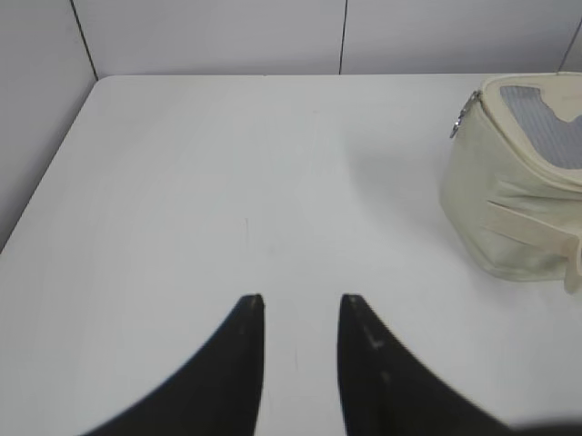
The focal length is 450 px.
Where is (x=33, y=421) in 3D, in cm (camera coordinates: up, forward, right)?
(-16.1, 33.0, -18.9)

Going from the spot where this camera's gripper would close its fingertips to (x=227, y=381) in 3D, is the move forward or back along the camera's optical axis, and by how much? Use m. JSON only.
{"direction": "back", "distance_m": 0.044}

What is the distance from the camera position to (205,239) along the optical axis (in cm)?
45.5

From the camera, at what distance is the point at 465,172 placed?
43.0 centimetres

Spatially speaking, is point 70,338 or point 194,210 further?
point 194,210

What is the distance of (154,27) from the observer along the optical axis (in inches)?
25.85

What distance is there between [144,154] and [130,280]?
0.622ft

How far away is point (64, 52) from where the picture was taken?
61.2 cm

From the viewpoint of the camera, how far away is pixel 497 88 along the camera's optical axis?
1.317 feet

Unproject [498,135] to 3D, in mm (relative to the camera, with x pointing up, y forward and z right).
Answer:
(55, 366, 169)

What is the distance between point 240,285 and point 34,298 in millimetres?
185

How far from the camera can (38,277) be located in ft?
1.386

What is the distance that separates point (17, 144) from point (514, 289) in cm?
53.8

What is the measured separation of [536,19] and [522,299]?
1.569ft

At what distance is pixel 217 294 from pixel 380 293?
0.487ft

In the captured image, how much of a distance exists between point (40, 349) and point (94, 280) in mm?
72

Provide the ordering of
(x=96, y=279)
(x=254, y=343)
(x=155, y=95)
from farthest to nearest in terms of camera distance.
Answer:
(x=155, y=95) → (x=96, y=279) → (x=254, y=343)

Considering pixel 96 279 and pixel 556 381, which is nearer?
pixel 556 381

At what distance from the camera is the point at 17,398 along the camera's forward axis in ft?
1.124

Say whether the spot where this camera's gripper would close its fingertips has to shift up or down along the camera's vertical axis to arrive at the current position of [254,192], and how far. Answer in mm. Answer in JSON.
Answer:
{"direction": "up", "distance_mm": 44}

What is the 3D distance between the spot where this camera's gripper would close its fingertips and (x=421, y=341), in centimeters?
29.0

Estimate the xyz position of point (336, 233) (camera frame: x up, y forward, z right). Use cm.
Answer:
(-3.2, 46.1, 4.7)

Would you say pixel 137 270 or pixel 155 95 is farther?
pixel 155 95

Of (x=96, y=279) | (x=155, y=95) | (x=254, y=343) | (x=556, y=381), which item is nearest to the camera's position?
(x=254, y=343)

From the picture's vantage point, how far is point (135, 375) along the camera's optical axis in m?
0.355

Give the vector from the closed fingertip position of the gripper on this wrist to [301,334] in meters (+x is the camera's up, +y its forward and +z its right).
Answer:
(-0.080, 0.259, 0.007)

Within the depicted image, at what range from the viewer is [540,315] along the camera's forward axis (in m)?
0.395
